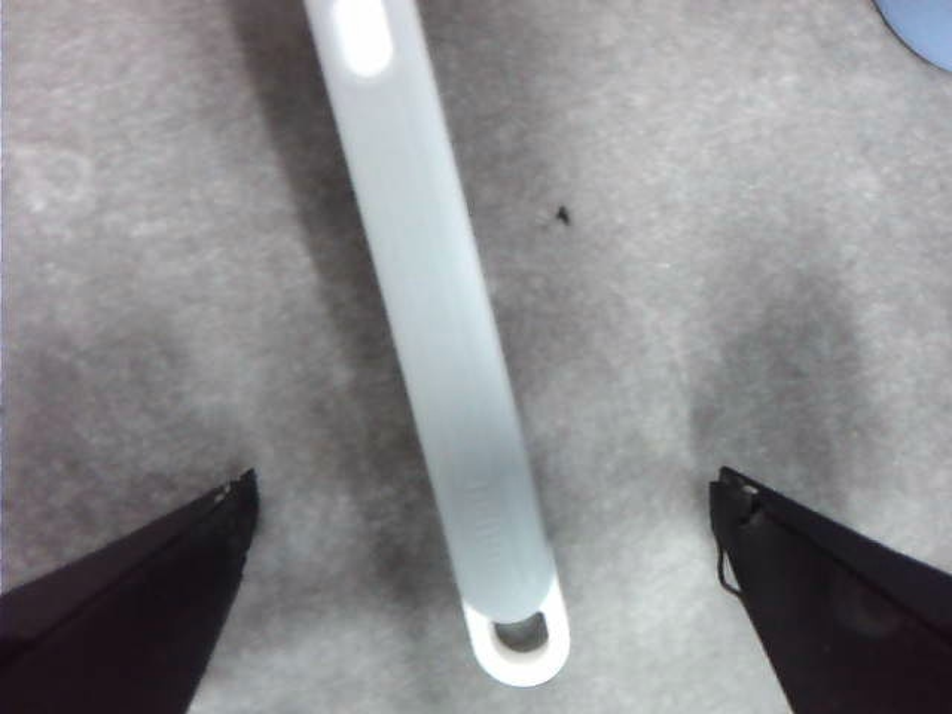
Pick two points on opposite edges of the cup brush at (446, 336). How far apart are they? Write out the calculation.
Actual size ~ 1.9 cm
Edges: (396, 349), (494, 324)
Size in pixels = sqrt((494 - 396)**2 + (349 - 324)**2) = 101 px
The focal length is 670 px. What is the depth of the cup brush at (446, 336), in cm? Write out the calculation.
Depth = focal length * actual size / size in pixels = 670 * 1.9 / 101 = 12.6 cm
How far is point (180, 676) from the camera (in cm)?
10.4
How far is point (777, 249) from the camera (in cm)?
14.2
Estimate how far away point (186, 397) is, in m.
0.135
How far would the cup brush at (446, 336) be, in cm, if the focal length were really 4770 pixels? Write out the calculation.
Depth = focal length * actual size / size in pixels = 4770 * 1.9 / 101 = 89.7 cm
